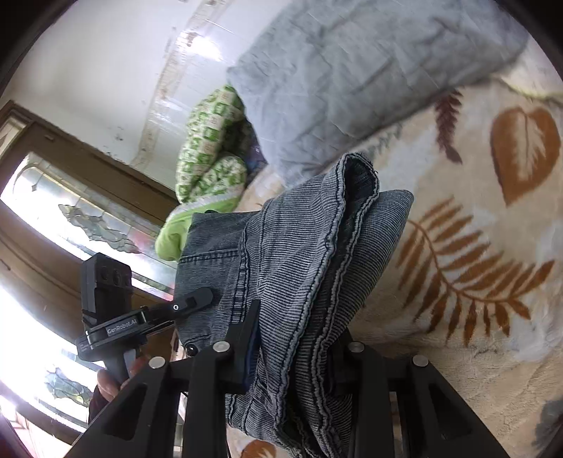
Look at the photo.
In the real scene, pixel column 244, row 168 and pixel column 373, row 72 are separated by 443 millimetres, point to point.
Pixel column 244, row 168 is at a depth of 576 millimetres.
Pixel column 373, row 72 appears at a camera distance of 199 millimetres.
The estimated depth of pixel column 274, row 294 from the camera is 96 millimetres.
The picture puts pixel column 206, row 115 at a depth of 502 millimetres.
